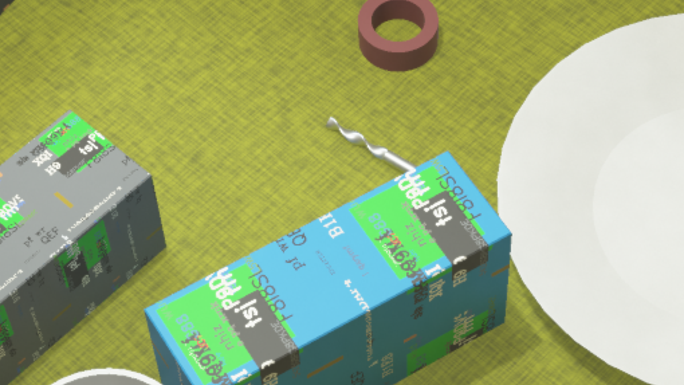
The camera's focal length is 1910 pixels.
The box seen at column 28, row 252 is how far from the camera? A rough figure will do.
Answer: Approx. 989 mm
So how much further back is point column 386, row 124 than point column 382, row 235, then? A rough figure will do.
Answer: Approx. 152 mm
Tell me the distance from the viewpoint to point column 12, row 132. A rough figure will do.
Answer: Approx. 1122 mm
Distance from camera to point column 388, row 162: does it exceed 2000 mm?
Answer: No
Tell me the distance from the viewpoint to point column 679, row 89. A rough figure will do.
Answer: Approx. 1115 mm
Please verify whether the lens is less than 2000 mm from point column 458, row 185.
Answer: Yes
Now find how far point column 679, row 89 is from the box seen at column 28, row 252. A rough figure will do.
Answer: Approx. 392 mm
